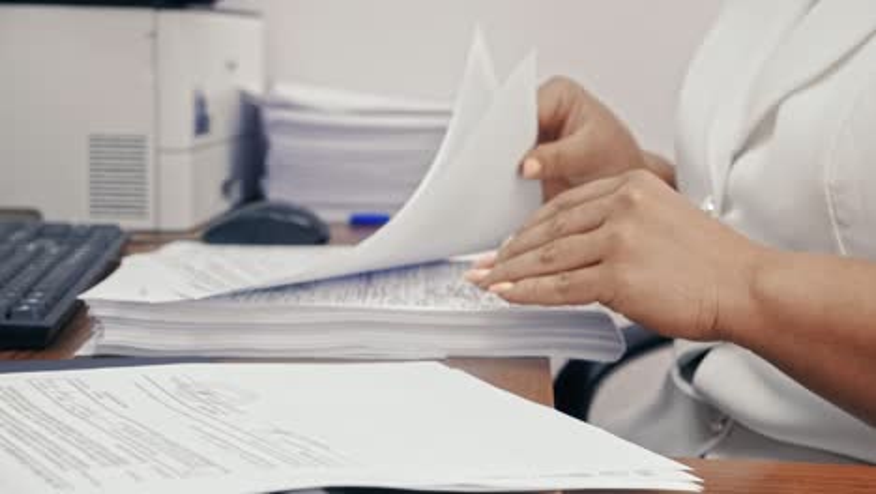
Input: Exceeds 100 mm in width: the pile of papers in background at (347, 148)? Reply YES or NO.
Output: YES
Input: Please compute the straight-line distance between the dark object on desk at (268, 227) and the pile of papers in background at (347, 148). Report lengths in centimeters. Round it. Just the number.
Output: 30
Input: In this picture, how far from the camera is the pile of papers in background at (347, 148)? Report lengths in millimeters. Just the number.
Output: 1872
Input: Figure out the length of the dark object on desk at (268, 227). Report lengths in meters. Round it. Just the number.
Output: 0.11
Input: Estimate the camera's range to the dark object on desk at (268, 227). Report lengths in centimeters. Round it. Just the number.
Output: 159
